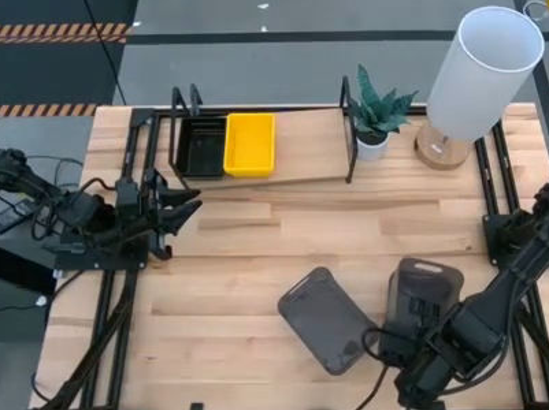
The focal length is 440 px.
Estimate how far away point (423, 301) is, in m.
0.762
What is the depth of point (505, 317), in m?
0.574
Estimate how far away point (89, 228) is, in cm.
74.2
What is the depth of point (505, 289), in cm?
58.8
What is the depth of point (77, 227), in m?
0.733
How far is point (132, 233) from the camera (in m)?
0.784
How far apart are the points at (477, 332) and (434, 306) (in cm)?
19.5
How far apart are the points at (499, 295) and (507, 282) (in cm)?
2.2
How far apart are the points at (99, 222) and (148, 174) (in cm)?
12.3
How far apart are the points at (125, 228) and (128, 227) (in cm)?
0.5
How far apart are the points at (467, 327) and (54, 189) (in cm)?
76.4
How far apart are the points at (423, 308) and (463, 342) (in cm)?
17.8
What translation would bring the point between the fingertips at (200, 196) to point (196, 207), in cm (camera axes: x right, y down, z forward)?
-0.5, 1.9, -0.9
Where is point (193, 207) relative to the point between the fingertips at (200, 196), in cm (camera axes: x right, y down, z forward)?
-0.9, 1.9, -1.3
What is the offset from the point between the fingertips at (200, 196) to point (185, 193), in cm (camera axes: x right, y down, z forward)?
-2.9, -0.5, 0.4
